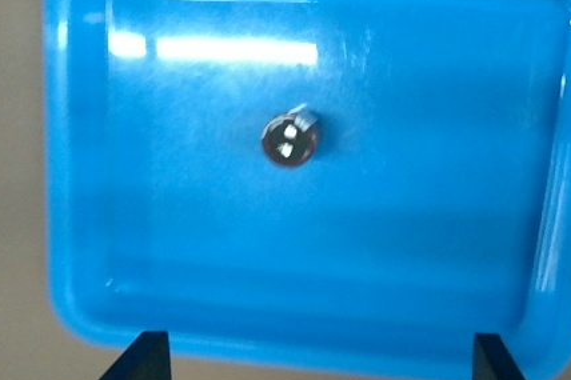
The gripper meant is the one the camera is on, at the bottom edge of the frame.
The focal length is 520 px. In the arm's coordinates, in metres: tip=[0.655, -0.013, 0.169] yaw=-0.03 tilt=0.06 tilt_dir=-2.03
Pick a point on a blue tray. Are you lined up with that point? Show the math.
Blue tray: at (75, 108)
Spot straight below the gripper: (344, 224)
Error right in the image: about -0.158 m
Error up in the image: about 0.079 m
Image right, in the arm's axes = (cos(yaw), sin(yaw)) = (cos(-0.03), sin(-0.03)) = (1.000, -0.030)
Image up, in the arm's axes = (-sin(yaw), cos(yaw)) = (0.030, 1.000)
Move = error right * image right + error up * image up = -0.158 * (1.000, -0.030) + 0.079 * (0.030, 1.000) = (-0.156, 0.084) m
Goal = tip + move = (0.655, -0.013) + (-0.156, 0.084) = (0.499, 0.071) m
Length of the move = sqrt((-0.156)^2 + 0.084^2) = 0.177 m
Lined up (within 0.02 m)? 0.177 >= 0.02, so no
